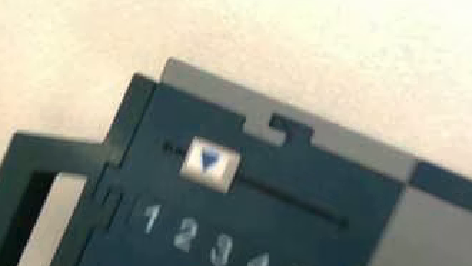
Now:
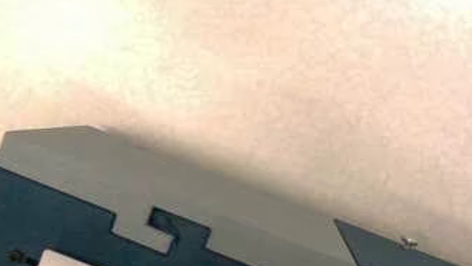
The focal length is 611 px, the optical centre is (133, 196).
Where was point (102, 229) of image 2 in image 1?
[234, 128]
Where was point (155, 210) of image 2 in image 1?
[274, 115]
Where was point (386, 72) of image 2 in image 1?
[427, 64]
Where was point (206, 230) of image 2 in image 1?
[310, 131]
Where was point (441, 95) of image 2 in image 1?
[468, 83]
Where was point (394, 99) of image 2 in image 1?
[432, 84]
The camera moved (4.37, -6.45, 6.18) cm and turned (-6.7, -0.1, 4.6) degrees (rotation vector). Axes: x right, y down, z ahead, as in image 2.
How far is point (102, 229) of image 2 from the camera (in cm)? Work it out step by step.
Same point in image 1: (234, 128)
Lens distortion: small
Without the rotation = (234, 128) rotated by (6.7, 0.1, -4.6) degrees = (228, 46)
Shift in y = 46 - 229 = -183 px
Pixels from centre = 46 - 196 = -150 px
Depth = (focal length * move down - pixels from centre * move ahead) / shift = (611 * (-6.45) - (-150) * 6.18) / (-183) = (-3940.95 - (-927)) / (-183) = -3013.95 / (-183) = 16.5 cm
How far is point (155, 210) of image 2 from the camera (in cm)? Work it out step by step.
Same point in image 1: (274, 115)
Lens distortion: small
Without the rotation = (274, 115) rotated by (6.7, 0.1, -4.6) degrees = (268, 29)
Shift in y = 29 - 210 = -181 px
Pixels from centre = 29 - 196 = -167 px
Depth = (focal length * move down - pixels from centre * move ahead) / shift = (611 * (-6.45) - (-167) * 6.18) / (-181) = (-3940.95 - (-1032.06)) / (-181) = -2908.89 / (-181) = 16.1 cm
